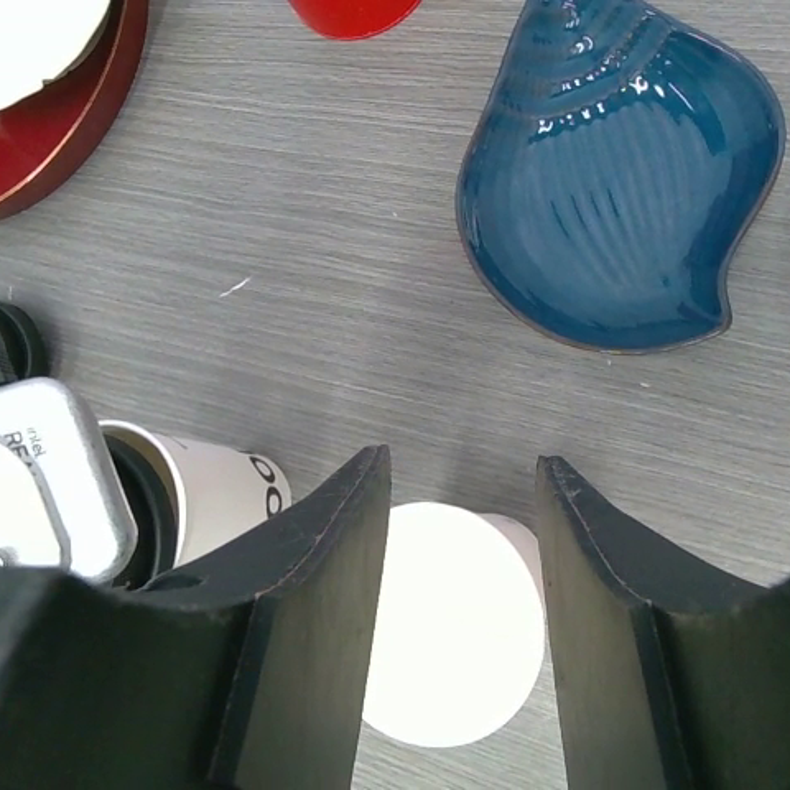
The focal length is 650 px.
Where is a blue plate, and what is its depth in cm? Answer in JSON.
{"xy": [621, 165], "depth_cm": 33.4}
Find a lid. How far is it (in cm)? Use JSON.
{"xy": [5, 48], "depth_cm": 43.8}
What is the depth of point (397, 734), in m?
0.238
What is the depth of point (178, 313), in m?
0.414
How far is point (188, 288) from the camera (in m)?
0.414
